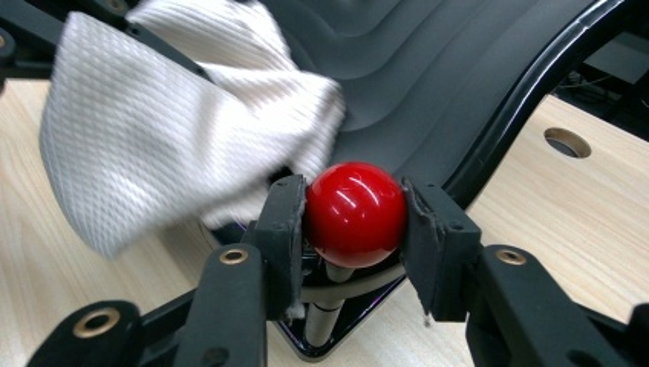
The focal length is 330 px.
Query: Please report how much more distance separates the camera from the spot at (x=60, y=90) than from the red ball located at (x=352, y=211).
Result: 25 millimetres
